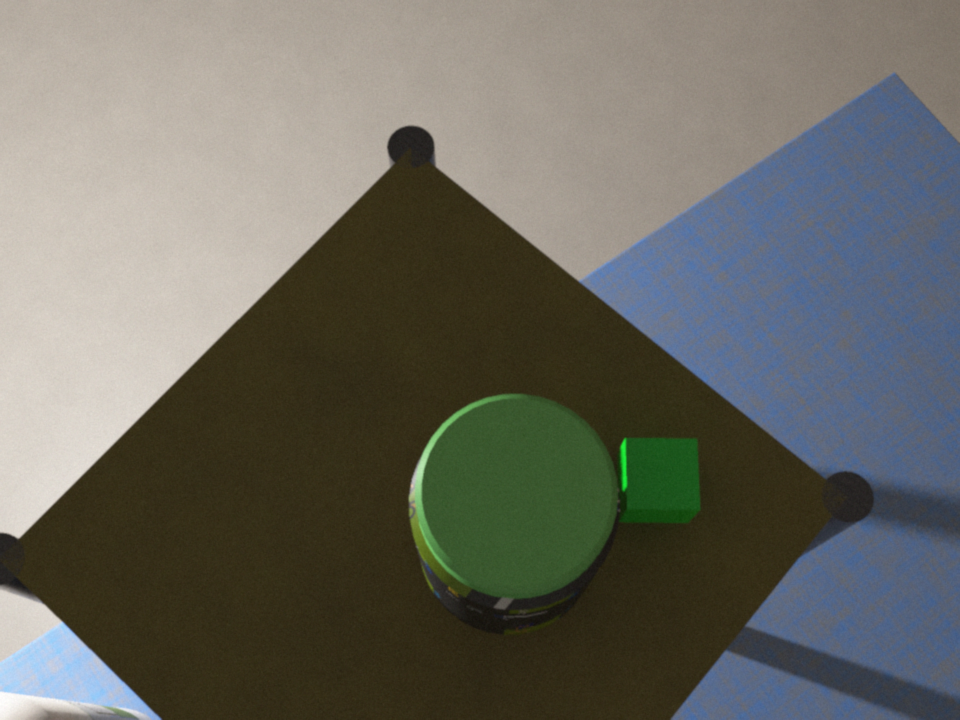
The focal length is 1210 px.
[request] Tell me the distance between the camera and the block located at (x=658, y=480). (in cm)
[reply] roughly 44.3 centimeters
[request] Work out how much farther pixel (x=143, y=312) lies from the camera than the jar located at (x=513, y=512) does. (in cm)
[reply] roughly 126.1 centimeters
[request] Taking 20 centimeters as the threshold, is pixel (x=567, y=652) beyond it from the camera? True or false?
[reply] true
